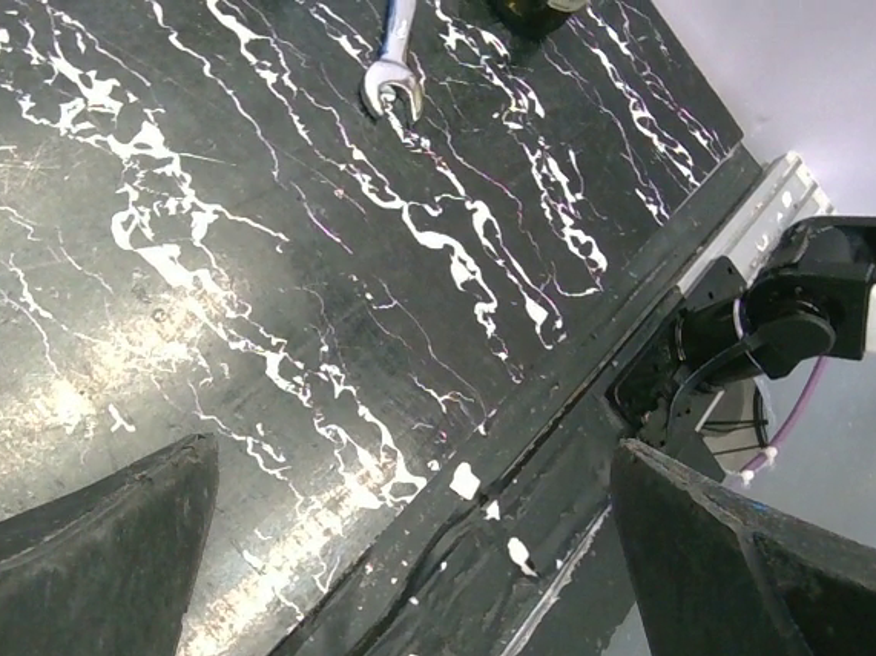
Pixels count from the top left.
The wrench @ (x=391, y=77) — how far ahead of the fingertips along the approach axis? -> 342 mm
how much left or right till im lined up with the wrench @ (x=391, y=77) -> 18 mm left
